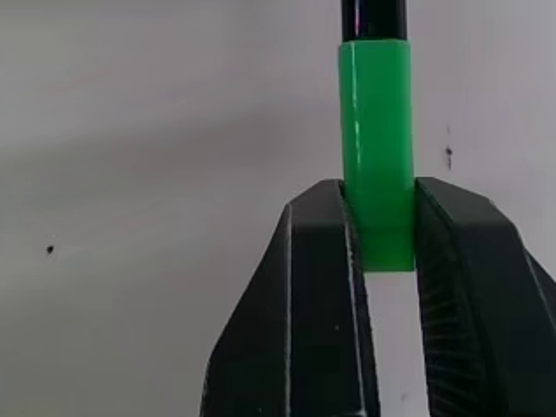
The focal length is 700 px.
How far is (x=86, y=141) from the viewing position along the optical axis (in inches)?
6.70

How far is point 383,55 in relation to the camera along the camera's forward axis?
9.5 centimetres

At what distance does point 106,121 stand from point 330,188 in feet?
0.300

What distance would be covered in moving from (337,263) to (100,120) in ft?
0.374

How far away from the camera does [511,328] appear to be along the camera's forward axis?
0.067 m

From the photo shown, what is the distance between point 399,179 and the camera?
9.6 centimetres

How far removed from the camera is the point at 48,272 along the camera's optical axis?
0.162 m

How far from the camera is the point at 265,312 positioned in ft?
0.230

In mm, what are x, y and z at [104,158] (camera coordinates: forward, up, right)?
(171, 13, -43)

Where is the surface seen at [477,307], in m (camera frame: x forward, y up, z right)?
(0.069, -0.010, 0.020)

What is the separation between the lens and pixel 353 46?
0.096 m

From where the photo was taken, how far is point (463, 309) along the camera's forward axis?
7.1 centimetres

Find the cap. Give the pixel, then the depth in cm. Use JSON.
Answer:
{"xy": [377, 139], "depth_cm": 9.6}
